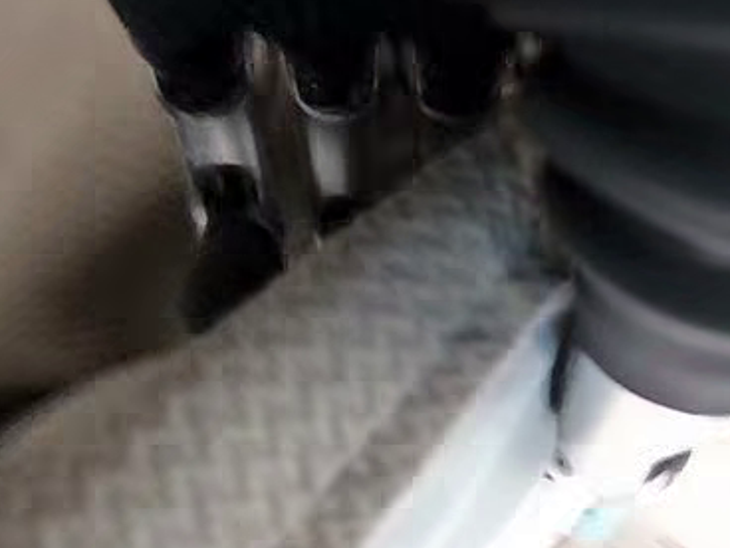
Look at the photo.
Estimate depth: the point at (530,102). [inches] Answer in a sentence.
The z-distance from the camera to the point at (530,102) is 2.8in.

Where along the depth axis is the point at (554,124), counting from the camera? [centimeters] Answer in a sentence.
The point at (554,124) lies at roughly 6.9cm from the camera.

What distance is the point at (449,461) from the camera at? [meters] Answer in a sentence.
The range from the camera to the point at (449,461) is 0.076m.

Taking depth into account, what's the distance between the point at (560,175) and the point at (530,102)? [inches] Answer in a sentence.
Going straight from the point at (560,175) to the point at (530,102) covers 0.4in.

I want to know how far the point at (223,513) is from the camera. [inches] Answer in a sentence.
The camera is separated from the point at (223,513) by 2.5in.

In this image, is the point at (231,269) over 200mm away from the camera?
no

